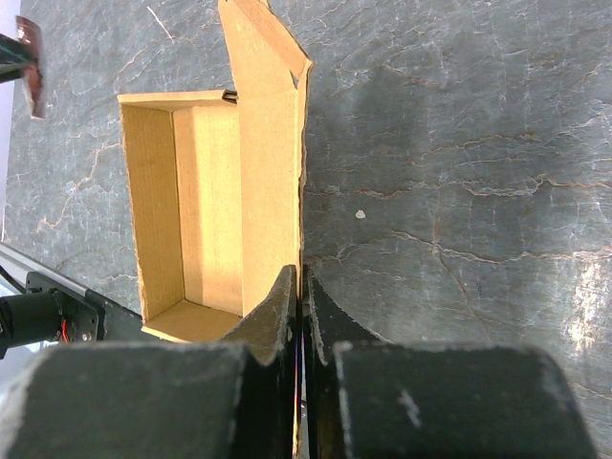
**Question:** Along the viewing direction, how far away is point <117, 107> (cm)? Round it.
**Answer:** Roughly 43 centimeters.

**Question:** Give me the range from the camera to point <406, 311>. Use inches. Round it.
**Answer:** Roughly 10 inches.

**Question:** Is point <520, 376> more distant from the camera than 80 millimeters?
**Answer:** No

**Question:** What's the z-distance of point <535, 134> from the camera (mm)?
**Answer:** 208 millimeters from the camera.

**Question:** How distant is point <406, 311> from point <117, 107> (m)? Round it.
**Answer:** ~0.39 meters

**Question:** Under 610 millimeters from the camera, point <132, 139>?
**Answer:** Yes

